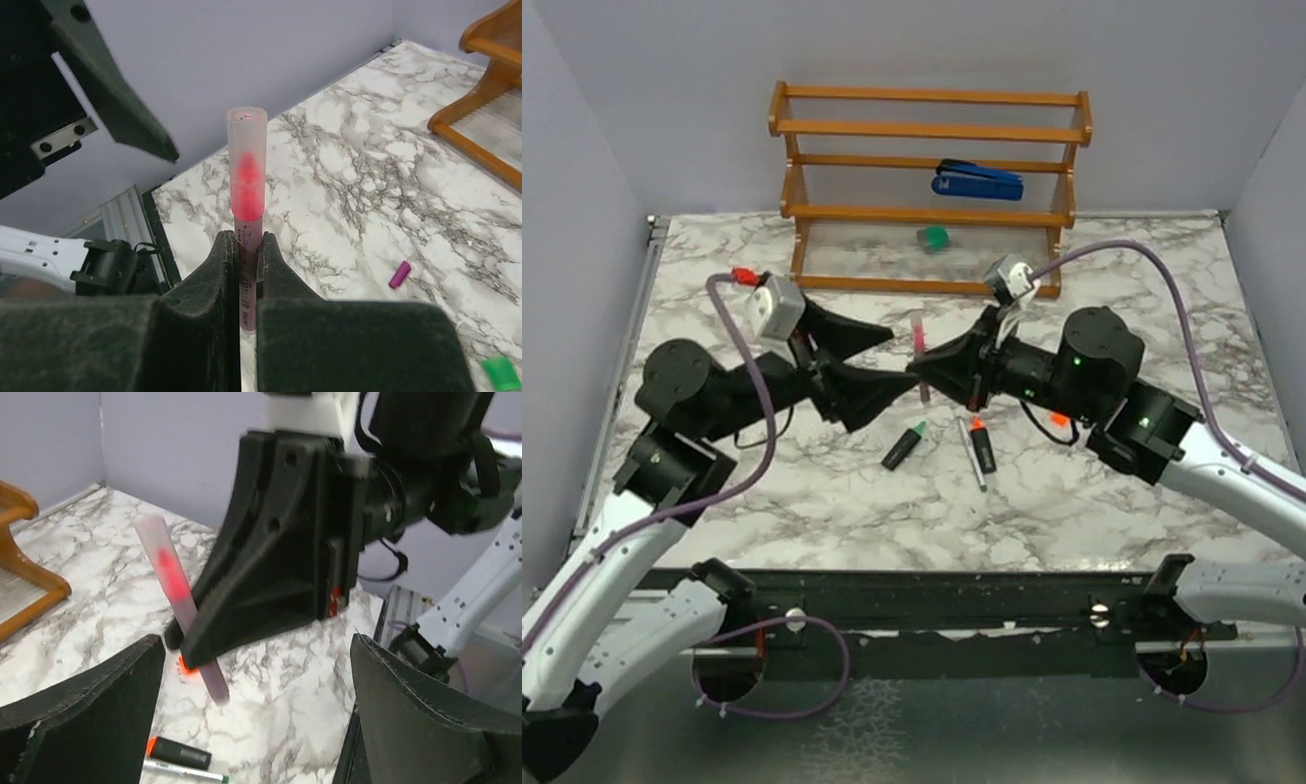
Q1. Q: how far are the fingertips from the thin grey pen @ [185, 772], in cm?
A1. 40.1 centimetres

